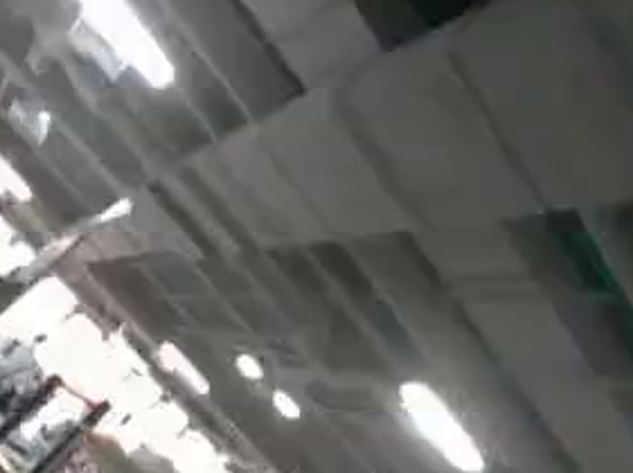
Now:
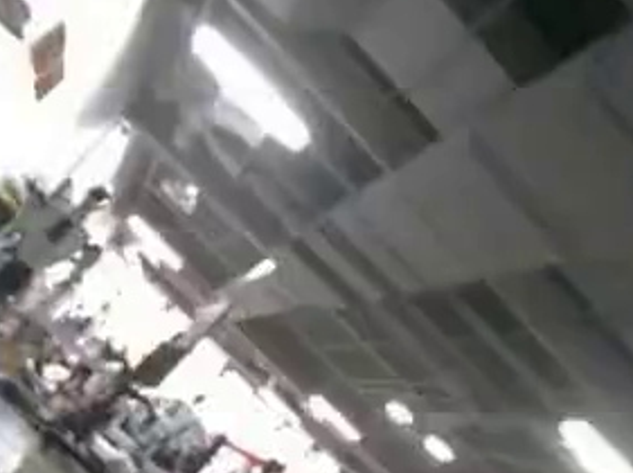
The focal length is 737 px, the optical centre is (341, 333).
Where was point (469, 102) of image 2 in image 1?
[337, 60]
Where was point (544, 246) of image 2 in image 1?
[398, 212]
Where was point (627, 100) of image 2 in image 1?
[483, 77]
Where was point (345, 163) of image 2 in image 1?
[209, 107]
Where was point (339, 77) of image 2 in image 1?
[208, 16]
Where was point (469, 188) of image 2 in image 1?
[330, 146]
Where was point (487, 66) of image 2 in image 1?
[357, 26]
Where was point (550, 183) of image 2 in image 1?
[407, 150]
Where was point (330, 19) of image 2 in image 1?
out of view
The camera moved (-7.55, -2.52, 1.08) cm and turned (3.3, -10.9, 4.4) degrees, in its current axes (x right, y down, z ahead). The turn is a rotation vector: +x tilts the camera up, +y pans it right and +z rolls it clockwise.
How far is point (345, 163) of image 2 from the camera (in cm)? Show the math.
Match in image 1: (209, 107)
Lens distortion: small
Without the rotation = (209, 107) rotated by (-3.3, 10.9, -4.4) degrees = (337, 161)
Shift in x = 337 − 345 = -8 px, too small to triangulate
Depth ≈ 659.7 cm
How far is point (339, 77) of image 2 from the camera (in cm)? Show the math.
Match in image 1: (208, 16)
Lens distortion: small
Without the rotation = (208, 16) rotated by (-3.3, 10.9, -4.4) degrees = (330, 76)
Shift in x = 330 − 339 = -9 px, too small to triangulate
Depth ≈ 572.8 cm
